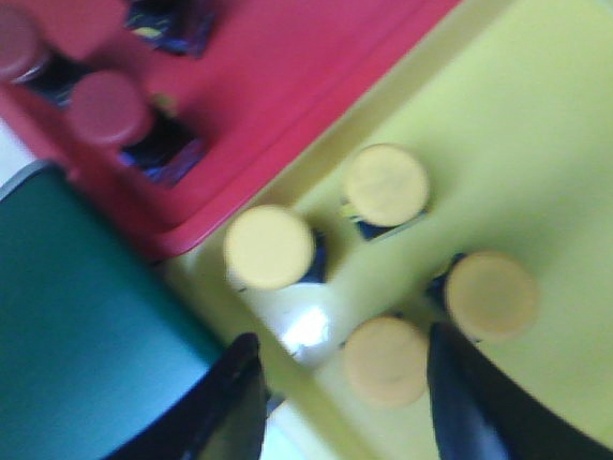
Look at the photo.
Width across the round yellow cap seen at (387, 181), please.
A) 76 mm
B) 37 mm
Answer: B
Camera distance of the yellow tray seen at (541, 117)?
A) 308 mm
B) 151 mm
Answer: A
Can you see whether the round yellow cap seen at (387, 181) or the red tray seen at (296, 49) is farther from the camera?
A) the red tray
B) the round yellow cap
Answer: A
